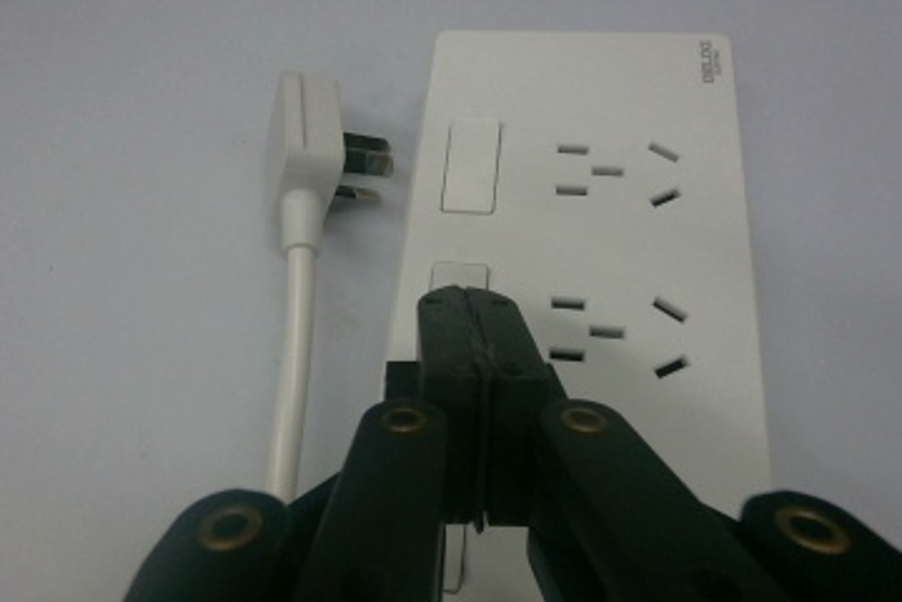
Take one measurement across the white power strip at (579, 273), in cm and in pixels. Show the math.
True size ≈ 8.3 cm
Opposite edges: (402, 273), (750, 273)
Size in the image = 750 − 402 = 348 px
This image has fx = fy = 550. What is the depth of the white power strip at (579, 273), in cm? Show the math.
Depth = focal length × true size / size in the image = 550 × 8.3 / 348 = 13.1 cm
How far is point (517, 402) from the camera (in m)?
0.074
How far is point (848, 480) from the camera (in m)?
0.132
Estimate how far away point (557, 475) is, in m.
0.065
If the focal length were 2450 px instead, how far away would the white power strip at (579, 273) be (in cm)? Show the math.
Depth = focal length × true size / size in the image = 2450 × 8.3 / 348 = 58.4 cm
